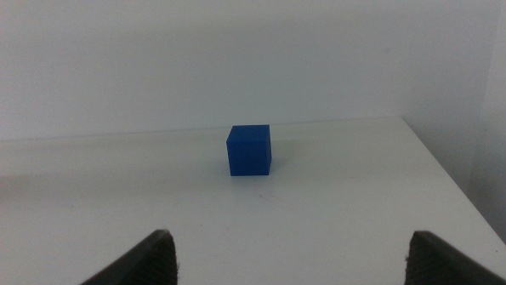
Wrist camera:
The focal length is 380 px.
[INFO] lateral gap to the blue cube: 35 mm to the left
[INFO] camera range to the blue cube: 468 mm
